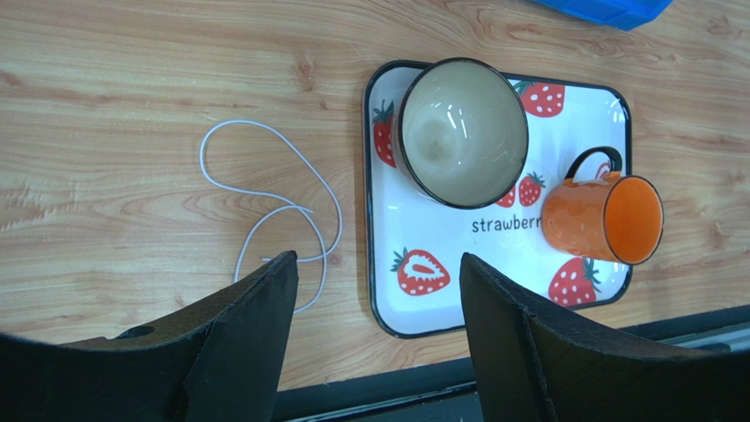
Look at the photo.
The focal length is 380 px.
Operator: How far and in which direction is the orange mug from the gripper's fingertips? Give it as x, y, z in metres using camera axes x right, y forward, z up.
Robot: 0.212, 0.210, 0.018
